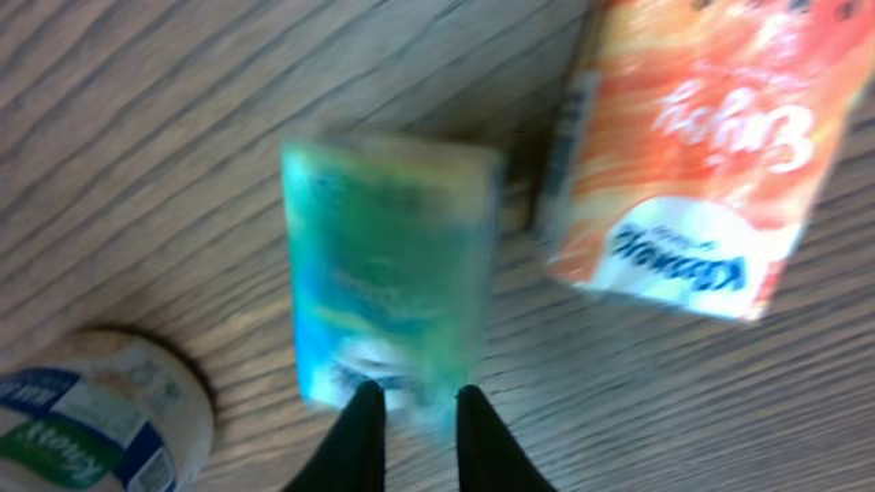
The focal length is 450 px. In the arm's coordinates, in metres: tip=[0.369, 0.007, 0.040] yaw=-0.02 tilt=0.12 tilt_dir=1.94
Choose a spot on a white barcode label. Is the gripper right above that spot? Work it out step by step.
White barcode label: pixel (153, 469)
Going straight down, the gripper lands at: (440, 306)
Gap right in the image: about -0.079 m
Gap up in the image: about -0.038 m
Image right, in the arm's axes = (cos(yaw), sin(yaw)) = (cos(-0.02), sin(-0.02)) = (1.000, -0.020)
Image up, in the arm's axes = (-sin(yaw), cos(yaw)) = (0.020, 1.000)
Move = gap right * image right + gap up * image up = -0.079 * (1.000, -0.020) + (-0.038) * (0.020, 1.000) = (-0.080, -0.036) m
New position = tip + move = (0.369, 0.007) + (-0.080, -0.036) = (0.289, -0.029) m
Length of the move = sqrt((-0.080)^2 + (-0.036)^2) = 0.088 m
Lined up (within 0.02 m)? 0.088 >= 0.02, so no
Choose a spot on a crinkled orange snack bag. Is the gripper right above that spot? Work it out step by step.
Crinkled orange snack bag: pixel (718, 82)
Going straight down, the gripper lands at: (440, 306)
Gap right in the image: about 0.057 m
Gap up in the image: about 0.067 m
Image right, in the arm's axes = (cos(yaw), sin(yaw)) = (cos(-0.02), sin(-0.02)) = (1.000, -0.020)
Image up, in the arm's axes = (-sin(yaw), cos(yaw)) = (0.020, 1.000)
Move = gap right * image right + gap up * image up = 0.057 * (1.000, -0.020) + 0.067 * (0.020, 1.000) = (0.058, 0.066) m
New position = tip + move = (0.369, 0.007) + (0.058, 0.066) = (0.427, 0.073) m
Length of the move = sqrt(0.058^2 + 0.066^2) = 0.088 m
Lined up (within 0.02 m)? 0.088 >= 0.02, so no
